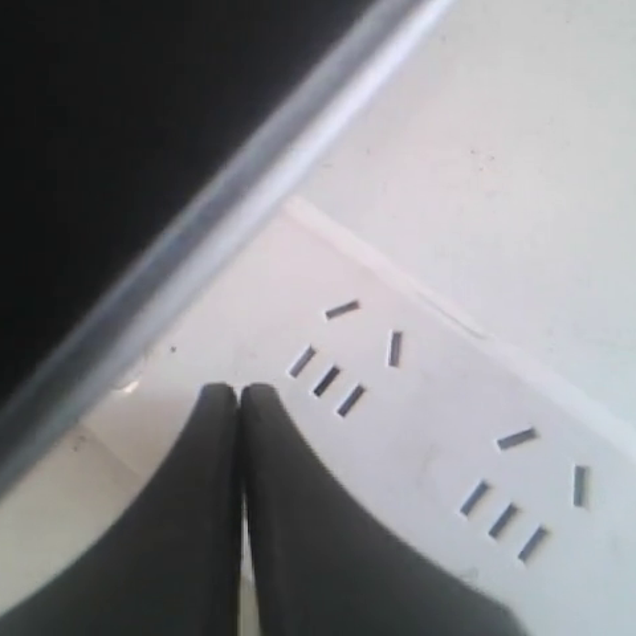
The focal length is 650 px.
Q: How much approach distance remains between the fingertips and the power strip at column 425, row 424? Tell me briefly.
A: About 36mm.
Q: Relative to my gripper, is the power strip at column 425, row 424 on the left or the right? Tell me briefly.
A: Right, I think.
